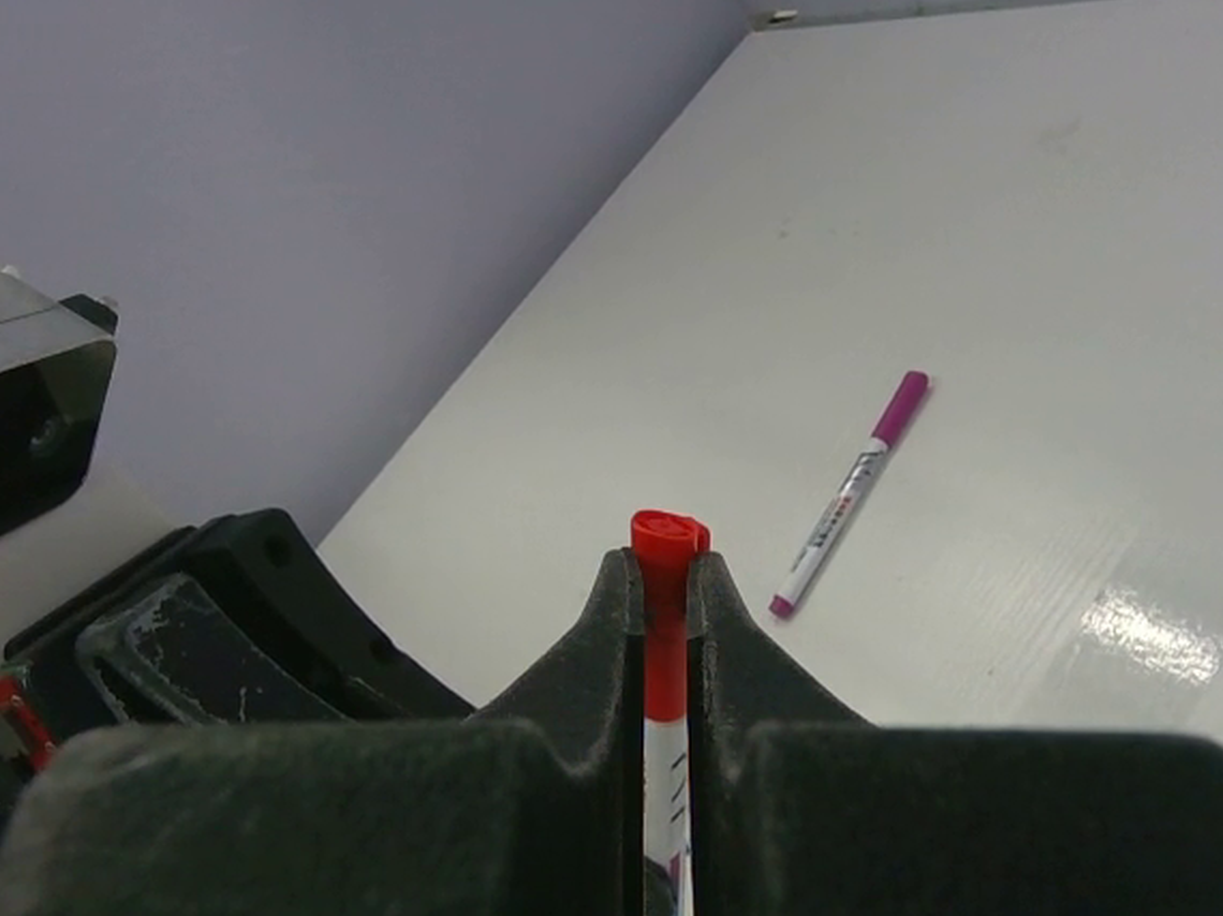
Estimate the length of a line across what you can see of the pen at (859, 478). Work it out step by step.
True span ≈ 14.2 cm
Opposite edges: (778, 616), (922, 373)
Span in the image = sqrt((922 - 778)^2 + (616 - 373)^2) = 282 px
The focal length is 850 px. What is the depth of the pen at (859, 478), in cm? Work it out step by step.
Depth = focal length * true span / span in the image = 850 * 14.2 / 282 = 42.8 cm
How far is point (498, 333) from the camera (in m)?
0.717
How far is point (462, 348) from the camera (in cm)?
74.2
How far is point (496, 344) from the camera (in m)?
0.707
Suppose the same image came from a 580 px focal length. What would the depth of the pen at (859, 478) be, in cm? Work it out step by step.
Depth = focal length * true span / span in the image = 580 * 14.2 / 282 = 29.2 cm
